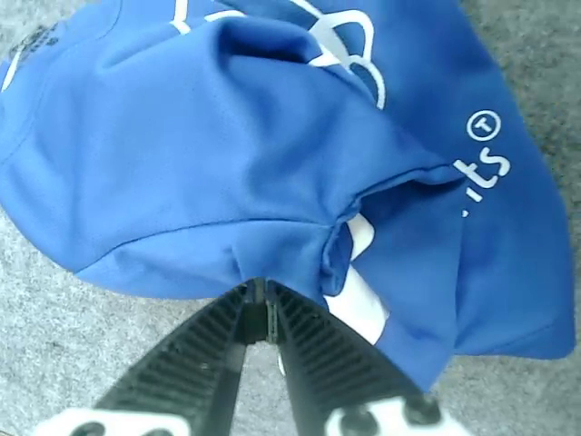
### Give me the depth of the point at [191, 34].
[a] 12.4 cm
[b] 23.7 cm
a

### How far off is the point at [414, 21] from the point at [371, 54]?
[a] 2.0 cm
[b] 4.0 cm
a

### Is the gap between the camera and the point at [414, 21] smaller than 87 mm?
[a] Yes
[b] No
b

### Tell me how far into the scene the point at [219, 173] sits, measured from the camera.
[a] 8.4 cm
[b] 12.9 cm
b

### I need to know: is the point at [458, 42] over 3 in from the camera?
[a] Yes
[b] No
a

